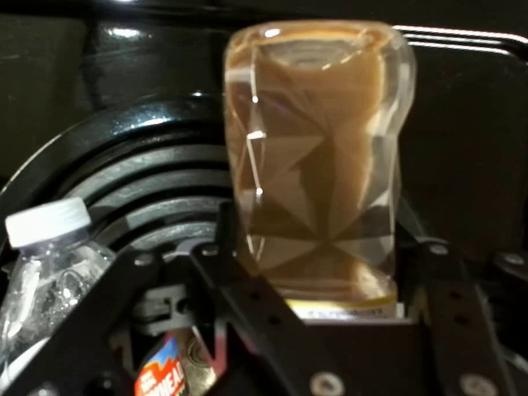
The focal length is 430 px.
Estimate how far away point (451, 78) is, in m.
0.198
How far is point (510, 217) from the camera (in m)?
0.209
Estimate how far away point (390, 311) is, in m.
0.139
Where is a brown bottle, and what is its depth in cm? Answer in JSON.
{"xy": [314, 163], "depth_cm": 14.2}
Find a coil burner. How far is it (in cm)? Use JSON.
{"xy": [175, 177], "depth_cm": 19.9}
